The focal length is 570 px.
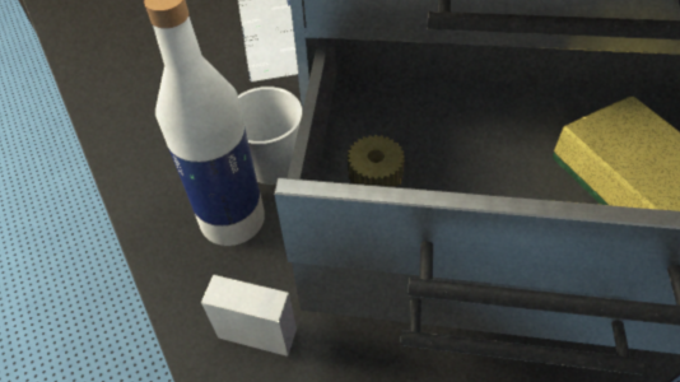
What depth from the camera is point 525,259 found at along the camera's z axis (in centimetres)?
35.9

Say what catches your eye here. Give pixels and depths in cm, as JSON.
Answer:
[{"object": "box", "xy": [250, 315], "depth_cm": 50.7}, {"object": "sponge", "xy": [646, 163], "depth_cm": 39.8}, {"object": "gear", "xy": [382, 159], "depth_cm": 43.5}, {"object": "bottle", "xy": [204, 129], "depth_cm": 49.1}]

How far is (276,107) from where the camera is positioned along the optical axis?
677 mm

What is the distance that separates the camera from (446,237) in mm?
351

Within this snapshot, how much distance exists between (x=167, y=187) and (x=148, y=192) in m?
0.02

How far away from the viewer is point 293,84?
79.4 centimetres

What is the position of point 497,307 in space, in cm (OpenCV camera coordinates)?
(11.5, 8.5, 43.2)

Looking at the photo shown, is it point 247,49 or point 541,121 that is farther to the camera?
point 247,49

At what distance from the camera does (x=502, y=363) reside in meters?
0.56

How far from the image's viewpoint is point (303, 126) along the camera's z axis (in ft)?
1.27

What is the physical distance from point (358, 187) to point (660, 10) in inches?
8.55

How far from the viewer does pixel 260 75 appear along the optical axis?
0.81 metres

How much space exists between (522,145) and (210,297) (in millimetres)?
298

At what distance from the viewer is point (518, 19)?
33.3cm

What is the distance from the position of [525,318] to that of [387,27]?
0.784 feet

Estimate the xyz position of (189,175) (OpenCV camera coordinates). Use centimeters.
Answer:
(-14.6, -1.5, 54.3)
